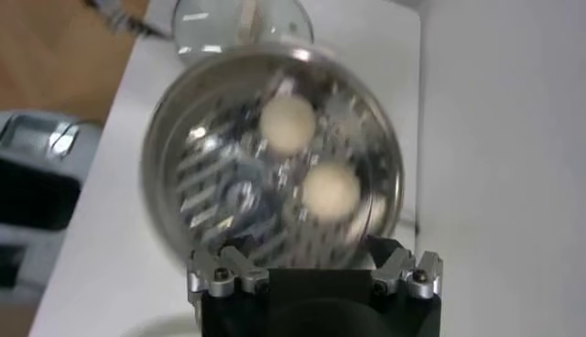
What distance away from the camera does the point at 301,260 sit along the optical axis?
378 millimetres

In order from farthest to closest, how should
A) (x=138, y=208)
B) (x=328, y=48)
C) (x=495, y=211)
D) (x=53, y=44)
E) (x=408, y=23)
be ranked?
(x=53, y=44), (x=408, y=23), (x=328, y=48), (x=138, y=208), (x=495, y=211)

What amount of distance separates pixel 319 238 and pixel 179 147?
0.207 m

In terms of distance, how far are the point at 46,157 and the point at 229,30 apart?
0.802 meters

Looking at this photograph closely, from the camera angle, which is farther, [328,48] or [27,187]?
[27,187]

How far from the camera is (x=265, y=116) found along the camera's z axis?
395 millimetres

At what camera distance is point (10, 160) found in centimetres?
77.4

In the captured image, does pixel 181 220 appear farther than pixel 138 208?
No

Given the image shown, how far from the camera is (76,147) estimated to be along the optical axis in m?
0.966

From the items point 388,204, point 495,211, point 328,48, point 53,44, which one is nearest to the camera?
point 388,204

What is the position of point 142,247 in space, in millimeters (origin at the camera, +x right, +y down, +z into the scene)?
(-242, 119, 474)

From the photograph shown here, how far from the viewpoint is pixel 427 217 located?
58.2 centimetres

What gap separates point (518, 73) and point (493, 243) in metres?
0.260

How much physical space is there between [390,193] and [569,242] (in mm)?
207

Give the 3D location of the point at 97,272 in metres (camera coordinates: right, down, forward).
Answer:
(-0.298, 0.150, 0.451)

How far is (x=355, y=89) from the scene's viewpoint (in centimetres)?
38.0

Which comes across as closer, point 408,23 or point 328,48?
point 328,48

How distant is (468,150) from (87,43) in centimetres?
148.1

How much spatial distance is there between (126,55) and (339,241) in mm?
1332

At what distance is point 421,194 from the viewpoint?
609 millimetres

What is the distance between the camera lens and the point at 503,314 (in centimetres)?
39.4

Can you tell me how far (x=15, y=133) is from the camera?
99.3 cm

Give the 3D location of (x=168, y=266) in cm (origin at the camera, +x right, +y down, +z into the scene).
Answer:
(-20.1, 14.9, 47.6)
